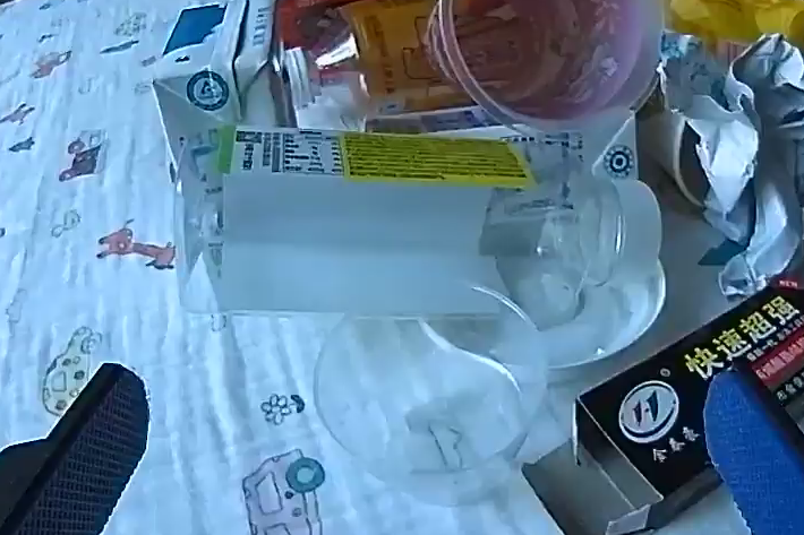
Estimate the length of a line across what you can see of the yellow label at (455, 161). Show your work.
Physical span: about 6.0 cm
Endpoints: (343, 155), (528, 165)
Apparent span = sqrt((528 - 343)^2 + (165 - 155)^2) = 185 px
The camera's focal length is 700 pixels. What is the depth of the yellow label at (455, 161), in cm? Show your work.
Depth = focal length * physical span / apparent span = 700 * 6.0 / 185 = 22.7 cm
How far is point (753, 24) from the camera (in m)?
0.323
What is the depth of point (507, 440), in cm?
21.8
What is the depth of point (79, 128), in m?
0.409
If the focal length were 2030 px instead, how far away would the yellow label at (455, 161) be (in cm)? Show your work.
Depth = focal length * physical span / apparent span = 2030 * 6.0 / 185 = 65.8 cm
